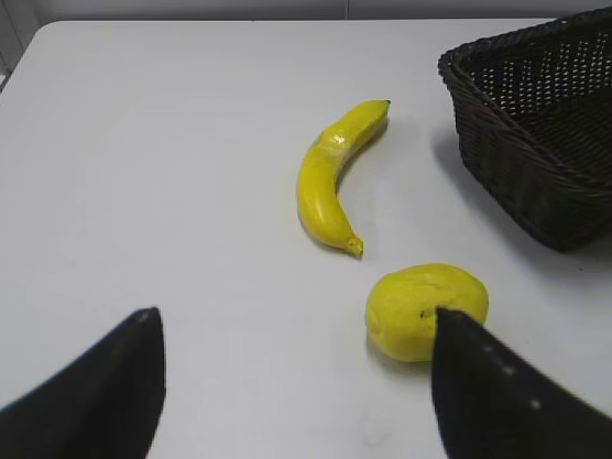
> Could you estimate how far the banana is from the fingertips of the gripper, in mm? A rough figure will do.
About 363 mm
